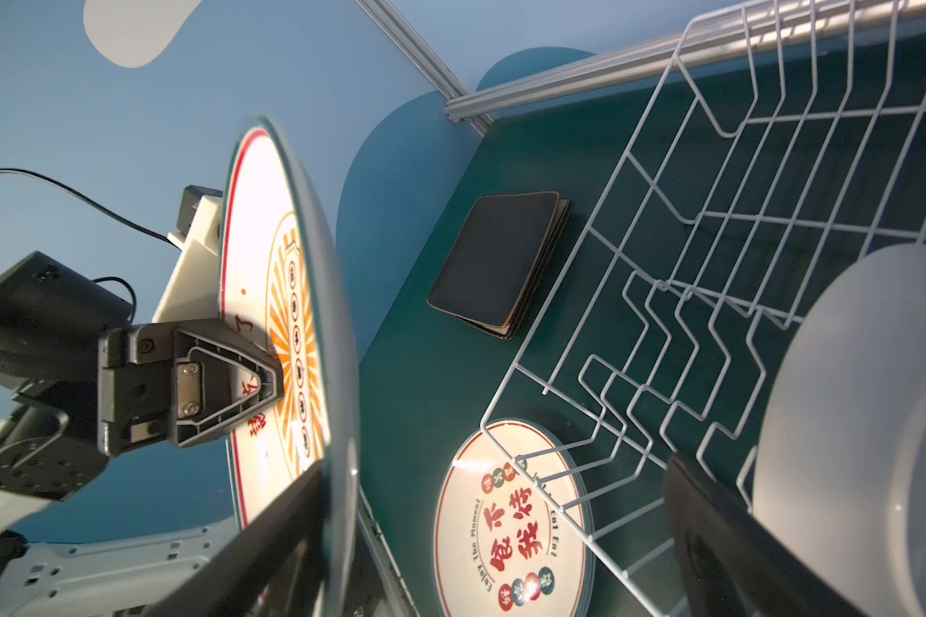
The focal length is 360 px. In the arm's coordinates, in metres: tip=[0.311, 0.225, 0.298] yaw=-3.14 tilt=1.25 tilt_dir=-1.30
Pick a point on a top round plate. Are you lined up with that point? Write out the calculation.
Top round plate: pixel (283, 298)
Spot straight below the gripper: (731, 542)
Error right in the picture ~ -0.100 m
Error up in the picture ~ 0.079 m
Picture right, in the arm's axes = (cos(yaw), sin(yaw)) = (cos(-3.14), sin(-3.14)) = (-1.000, -0.002)
Picture up, in the arm's axes = (-sin(yaw), cos(yaw)) = (0.002, -1.000)
Move = error right * picture right + error up * picture up = -0.100 * (-1.000, -0.002) + 0.079 * (0.002, -1.000) = (0.100, -0.079) m
Goal = tip + move = (0.311, 0.225) + (0.100, -0.079) = (0.411, 0.146) m
Length of the move = sqrt(0.100**2 + (-0.079)**2) = 0.127 m
Lined up (within 0.02 m)? 0.127 >= 0.02, so no
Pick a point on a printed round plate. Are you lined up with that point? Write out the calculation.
Printed round plate: pixel (512, 559)
Spot straight below the gripper: (731, 542)
Error right in the picture ~ -0.205 m
Error up in the picture ~ -0.002 m
Picture right, in the arm's axes = (cos(yaw), sin(yaw)) = (cos(-3.14), sin(-3.14)) = (-1.000, -0.002)
Picture up, in the arm's axes = (-sin(yaw), cos(yaw)) = (0.002, -1.000)
Move = error right * picture right + error up * picture up = -0.205 * (-1.000, -0.002) + (-0.002) * (0.002, -1.000) = (0.205, 0.002) m
Goal = tip + move = (0.311, 0.225) + (0.205, 0.002) = (0.516, 0.227) m
Length of the move = sqrt(0.205**2 + 0.002**2) = 0.205 m
Lined up (within 0.02 m)? 0.205 >= 0.02, so no
